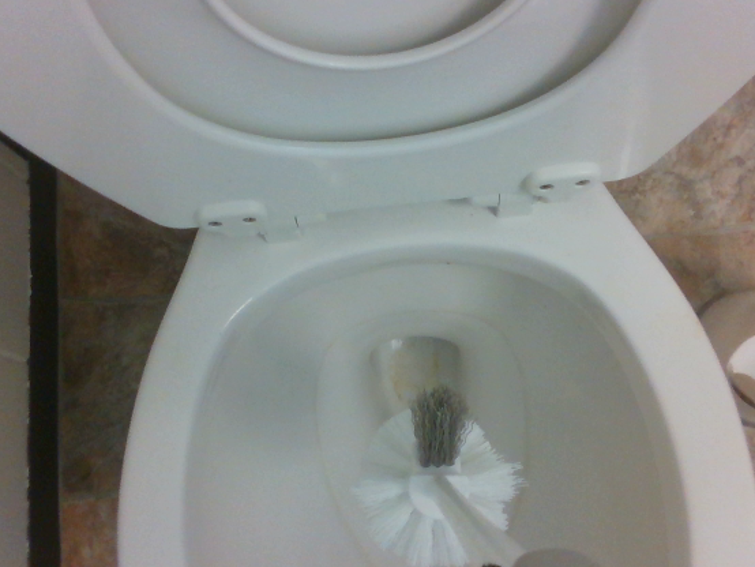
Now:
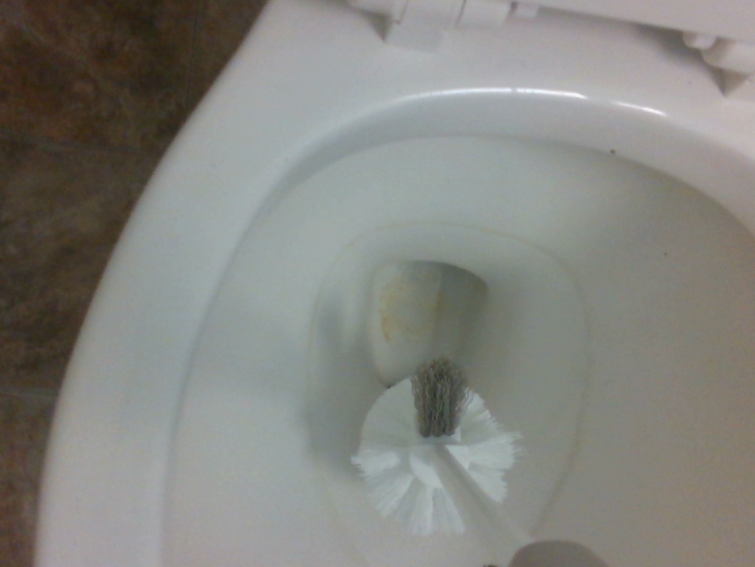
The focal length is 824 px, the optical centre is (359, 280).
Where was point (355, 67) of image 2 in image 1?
[250, 265]
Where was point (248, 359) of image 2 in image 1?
[255, 448]
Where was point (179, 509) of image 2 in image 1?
[204, 557]
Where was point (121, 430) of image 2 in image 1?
[150, 518]
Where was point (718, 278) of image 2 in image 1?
[564, 324]
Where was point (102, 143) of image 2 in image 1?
hidden
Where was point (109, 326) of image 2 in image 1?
[133, 459]
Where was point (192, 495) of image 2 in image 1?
[219, 547]
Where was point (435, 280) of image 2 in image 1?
[429, 344]
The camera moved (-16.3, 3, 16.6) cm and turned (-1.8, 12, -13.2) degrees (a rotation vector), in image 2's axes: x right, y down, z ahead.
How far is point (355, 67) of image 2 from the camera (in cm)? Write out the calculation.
Match in image 1: (250, 265)
Lens distortion: small
Without the rotation = (250, 265) rotated by (1.8, -12, 13.2) degrees = (78, 191)
Disparity in x = 78 - 355 = -277 px
Pixels from centre = 78 - 359 = -281 px
Depth = (focal length * move right - pixels from centre * move ahead) / disparity = (824 * (-16.3) - (-281) * 16.6) / (-277) = (-13431.2 - (-4664.6)) / (-277) = -8766.6 / (-277) = 31.6 cm
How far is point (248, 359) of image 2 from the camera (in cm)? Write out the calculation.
Match in image 1: (255, 448)
Lens distortion: small
Without the rotation = (255, 448) rotated by (1.8, -12, 13.2) degrees = (39, 380)
Disparity in x = 39 - 248 = -209 px
Pixels from centre = 39 - 359 = -320 px
Depth = (focal length * move right - pixels from centre * move ahead) / disparity = (824 * (-16.3) - (-320) * 16.6) / (-209) = (-13431.2 - (-5312)) / (-209) = -8119.2 / (-209) = 38.8 cm
